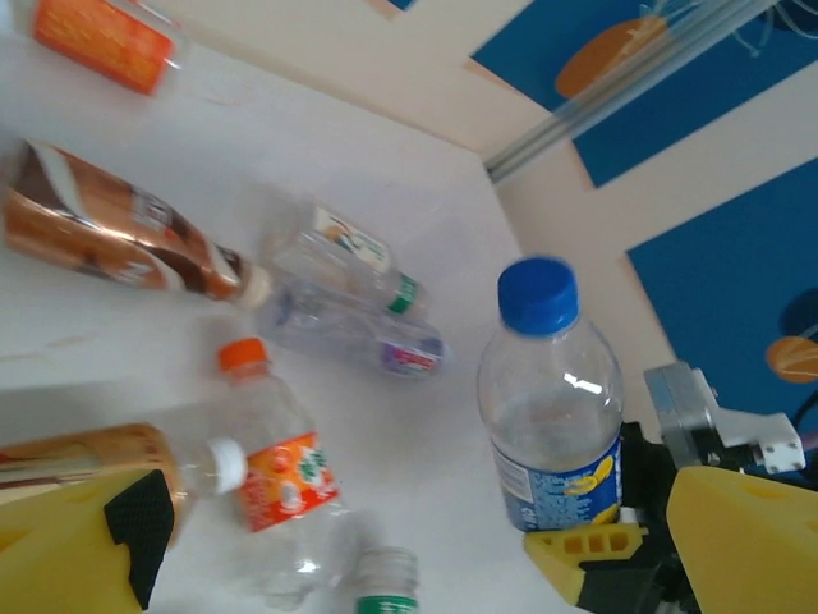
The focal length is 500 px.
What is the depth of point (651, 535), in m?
0.255
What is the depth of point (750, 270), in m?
0.677
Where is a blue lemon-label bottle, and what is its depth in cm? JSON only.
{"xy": [552, 409], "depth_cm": 22.1}
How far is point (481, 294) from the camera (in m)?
0.650
